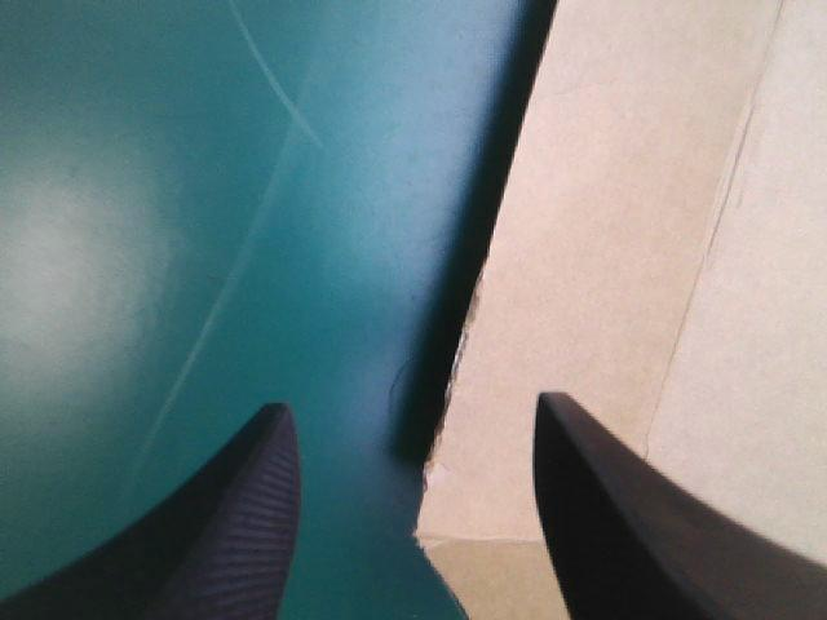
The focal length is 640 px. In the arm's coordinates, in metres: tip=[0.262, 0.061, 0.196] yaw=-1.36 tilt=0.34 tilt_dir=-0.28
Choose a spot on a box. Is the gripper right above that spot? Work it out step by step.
Box: at (607, 297)
Going straight down, the gripper lands at: (358, 339)
Offset right in the picture ≈ 0.099 m
Offset up in the picture ≈ 0.013 m
Picture right, in the arm's axes = (cos(yaw), sin(yaw)) = (cos(-1.36), sin(-1.36)) = (0.209, -0.978)
Picture up, in the arm's axes = (-sin(yaw), cos(yaw)) = (0.978, 0.209)
Move = offset right × picture right + offset up × picture up = 0.099 × (0.209, -0.978) + 0.013 × (0.978, 0.209) = (0.033, -0.094) m
Goal = tip + move = (0.262, 0.061) + (0.033, -0.094) = (0.295, -0.033) m
Distance to move = √(0.033² + (-0.094)²) = 0.100 m
Lined up (within 0.02 m)? 0.100 ≥ 0.02, so no
